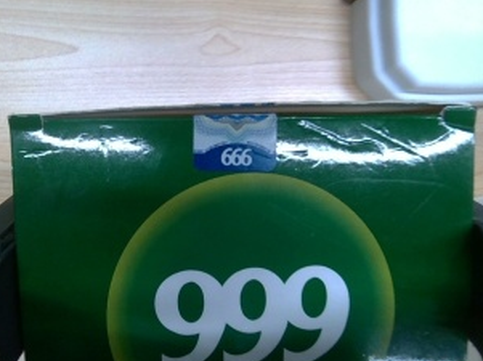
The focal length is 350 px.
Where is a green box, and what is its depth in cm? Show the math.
Pixel: (252, 257)
Endpoints: (19, 244), (468, 241)
Span in the image = sqrt((468 - 19)**2 + (244 - 241)**2) = 449 px
True span ~ 8.8 cm
Depth = focal length * true span / span in the image = 350 * 8.8 / 449 = 6.9 cm
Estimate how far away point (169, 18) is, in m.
0.181
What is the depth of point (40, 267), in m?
0.067
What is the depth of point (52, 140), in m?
0.064
